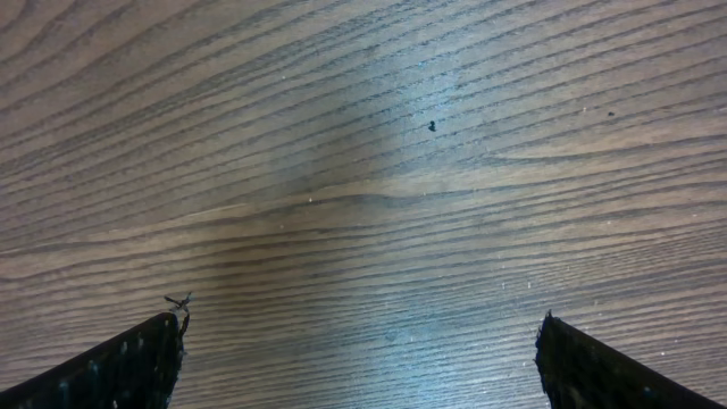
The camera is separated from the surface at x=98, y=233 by 0.183m.
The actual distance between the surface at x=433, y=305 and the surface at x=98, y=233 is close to 0.172m.
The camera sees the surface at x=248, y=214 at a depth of 0.181m.
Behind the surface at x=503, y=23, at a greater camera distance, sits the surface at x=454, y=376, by 0.025m.
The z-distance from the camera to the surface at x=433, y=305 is 0.186m.
